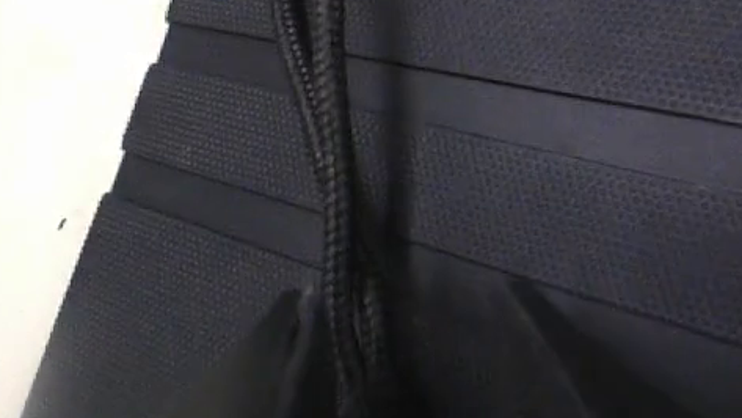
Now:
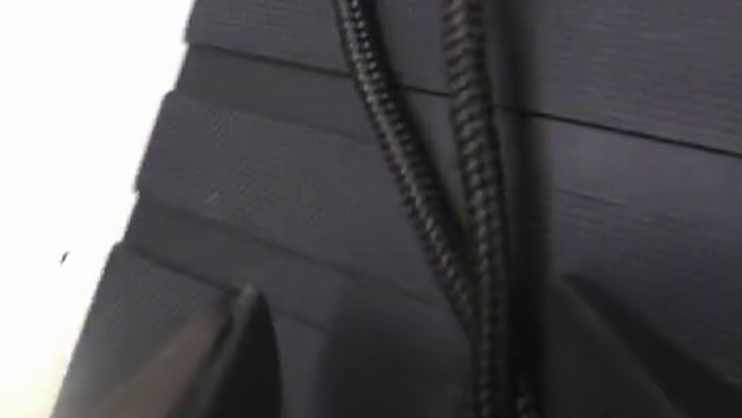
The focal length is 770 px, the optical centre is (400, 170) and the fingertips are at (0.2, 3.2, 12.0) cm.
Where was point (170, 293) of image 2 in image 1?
[150, 228]
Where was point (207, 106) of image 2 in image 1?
[185, 75]
